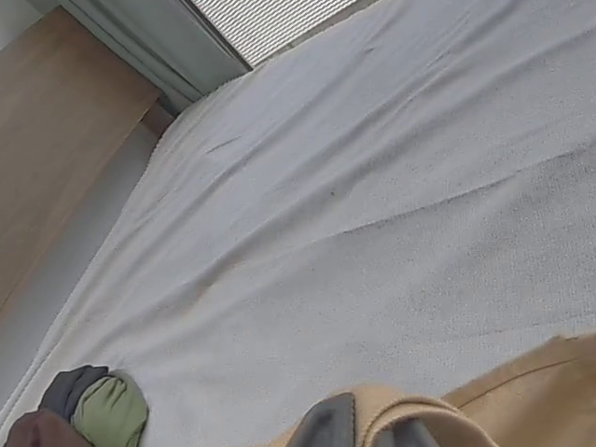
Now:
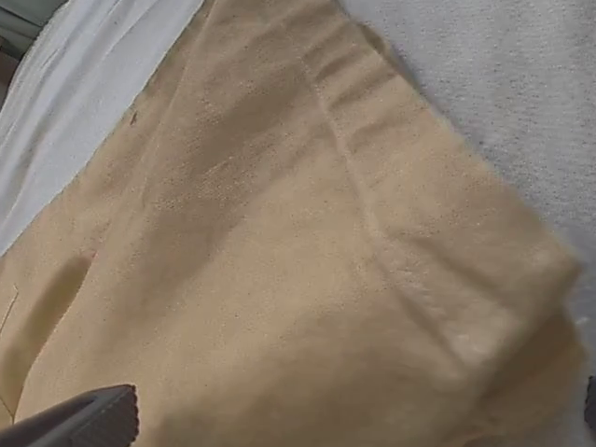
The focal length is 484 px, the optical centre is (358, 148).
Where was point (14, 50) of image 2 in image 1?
[170, 107]
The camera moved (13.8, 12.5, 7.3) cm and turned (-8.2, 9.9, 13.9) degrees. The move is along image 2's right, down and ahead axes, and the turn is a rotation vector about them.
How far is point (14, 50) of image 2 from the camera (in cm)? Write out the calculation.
Same point in image 1: (170, 107)
Lens distortion: too large to triangulate
Depth by eye: about 115.7 cm
